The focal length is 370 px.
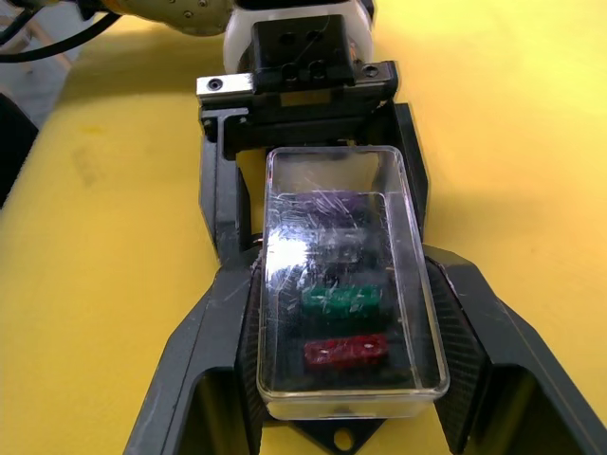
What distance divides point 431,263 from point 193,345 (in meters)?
0.06

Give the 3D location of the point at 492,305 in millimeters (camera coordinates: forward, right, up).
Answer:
(68, 35, -15)

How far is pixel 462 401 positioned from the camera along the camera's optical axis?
66 mm

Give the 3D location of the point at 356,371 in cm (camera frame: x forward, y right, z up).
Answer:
(7.3, 1.0, -2.9)

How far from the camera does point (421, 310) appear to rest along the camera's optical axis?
0.08m

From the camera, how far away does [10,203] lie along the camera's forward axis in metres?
0.16

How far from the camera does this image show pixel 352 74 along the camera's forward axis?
0.12 m

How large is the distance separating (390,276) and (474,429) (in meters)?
0.03

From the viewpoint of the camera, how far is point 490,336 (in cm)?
6.2

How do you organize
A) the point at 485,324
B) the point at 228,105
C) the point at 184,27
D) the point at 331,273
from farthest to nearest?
the point at 184,27 → the point at 228,105 → the point at 331,273 → the point at 485,324

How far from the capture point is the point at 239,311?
0.232 ft

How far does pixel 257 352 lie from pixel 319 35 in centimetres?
10.3

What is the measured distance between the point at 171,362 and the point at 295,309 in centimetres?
2.9

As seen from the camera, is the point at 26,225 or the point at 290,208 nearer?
the point at 290,208

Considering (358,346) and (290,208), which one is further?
(290,208)

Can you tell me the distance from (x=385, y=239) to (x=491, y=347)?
0.04 metres

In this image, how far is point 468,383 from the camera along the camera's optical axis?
63 millimetres

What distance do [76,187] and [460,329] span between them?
0.536 feet

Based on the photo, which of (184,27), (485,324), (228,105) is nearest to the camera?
(485,324)

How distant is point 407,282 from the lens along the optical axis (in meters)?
0.08

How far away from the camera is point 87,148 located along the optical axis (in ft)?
0.57

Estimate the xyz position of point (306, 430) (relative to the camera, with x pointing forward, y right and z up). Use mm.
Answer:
(104, 0, -58)

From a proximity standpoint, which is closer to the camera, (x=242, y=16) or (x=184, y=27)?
(x=242, y=16)
